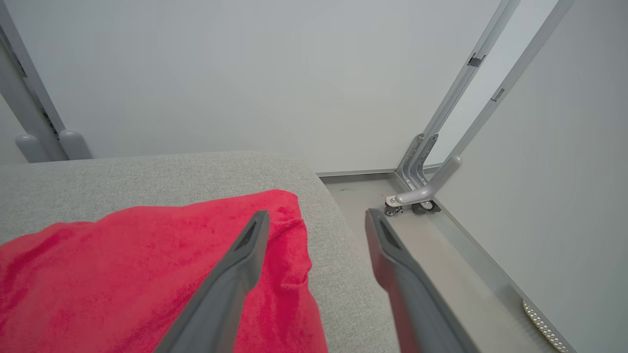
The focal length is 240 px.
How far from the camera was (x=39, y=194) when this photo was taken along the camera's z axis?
252mm

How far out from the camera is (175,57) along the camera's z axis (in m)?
0.47

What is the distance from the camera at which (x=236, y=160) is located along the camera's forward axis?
1.226 ft

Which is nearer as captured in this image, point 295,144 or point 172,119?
point 172,119

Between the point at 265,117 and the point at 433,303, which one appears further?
the point at 265,117

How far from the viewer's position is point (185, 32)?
0.45 m

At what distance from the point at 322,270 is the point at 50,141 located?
0.64m

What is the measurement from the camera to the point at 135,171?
30.9cm

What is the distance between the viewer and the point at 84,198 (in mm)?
259

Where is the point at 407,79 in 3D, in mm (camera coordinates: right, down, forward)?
(272, -274, 686)

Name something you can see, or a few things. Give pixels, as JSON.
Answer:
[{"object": "floor", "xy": [353, 196]}]

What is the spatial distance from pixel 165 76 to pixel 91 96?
148 mm

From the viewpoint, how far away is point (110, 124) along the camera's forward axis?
52.0 centimetres

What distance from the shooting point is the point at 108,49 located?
42.6 centimetres

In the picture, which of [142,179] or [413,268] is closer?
[413,268]

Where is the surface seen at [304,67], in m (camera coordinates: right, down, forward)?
(-0.019, -0.254, 0.571)

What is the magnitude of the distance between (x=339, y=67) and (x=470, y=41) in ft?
1.28

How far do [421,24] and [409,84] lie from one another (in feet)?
0.53
